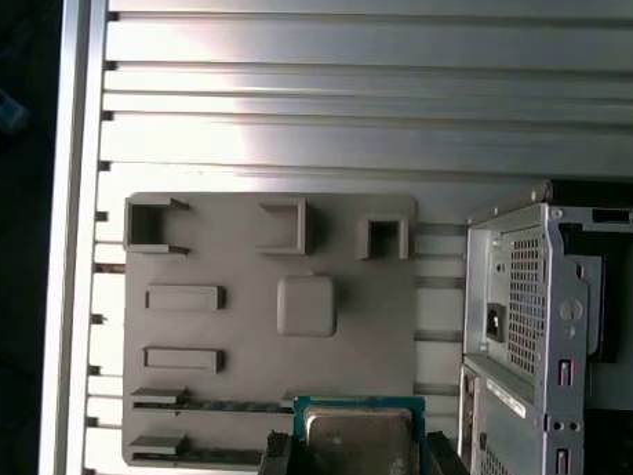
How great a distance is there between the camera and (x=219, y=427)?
0.402 meters

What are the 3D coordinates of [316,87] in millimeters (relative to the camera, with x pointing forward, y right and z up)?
(424, 0, 115)

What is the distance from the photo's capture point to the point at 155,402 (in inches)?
15.31

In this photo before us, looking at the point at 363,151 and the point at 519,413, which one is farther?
the point at 363,151

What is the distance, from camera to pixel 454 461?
13.6 centimetres

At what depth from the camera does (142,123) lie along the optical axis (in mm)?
431

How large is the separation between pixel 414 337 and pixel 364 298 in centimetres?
4.7

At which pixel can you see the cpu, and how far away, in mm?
(357, 460), 152 mm

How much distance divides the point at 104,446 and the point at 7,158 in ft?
3.632

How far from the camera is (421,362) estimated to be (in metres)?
0.404

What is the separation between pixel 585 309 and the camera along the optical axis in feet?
0.762

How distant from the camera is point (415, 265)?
0.409m

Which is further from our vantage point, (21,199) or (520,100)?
(21,199)

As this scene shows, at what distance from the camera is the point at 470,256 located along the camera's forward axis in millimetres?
396

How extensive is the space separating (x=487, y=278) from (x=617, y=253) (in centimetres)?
14.7

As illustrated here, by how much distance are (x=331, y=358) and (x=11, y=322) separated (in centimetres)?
114.1

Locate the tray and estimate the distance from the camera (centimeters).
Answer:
(226, 365), 40.6 centimeters

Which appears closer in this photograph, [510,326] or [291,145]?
[510,326]

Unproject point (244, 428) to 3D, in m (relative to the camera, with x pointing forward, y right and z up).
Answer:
(0.401, -0.053, -0.142)
